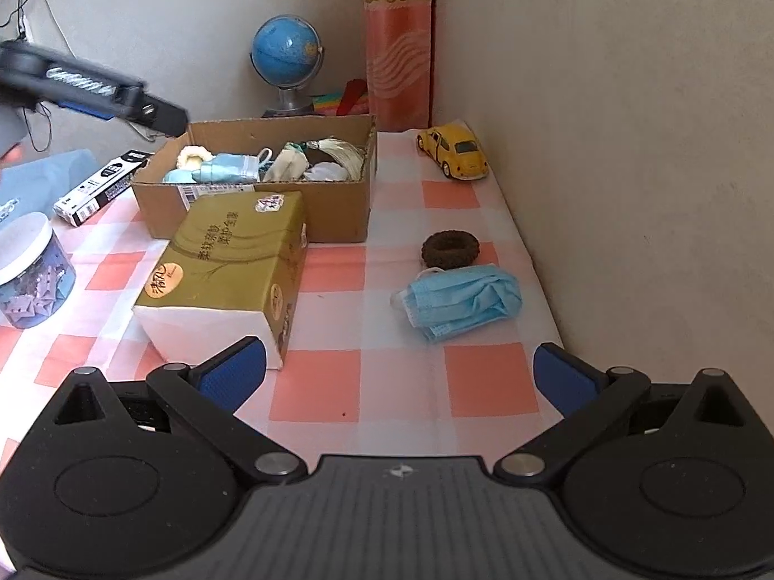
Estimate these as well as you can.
Suppose the left side of the image were blacked out. Would the cardboard box at pixel (81, 203) be hidden? Yes.
Suppose a lens blur is added that grows stronger with distance from the camera. Which of the blue face mask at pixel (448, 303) or the yellow toy car would be less blurred? The blue face mask.
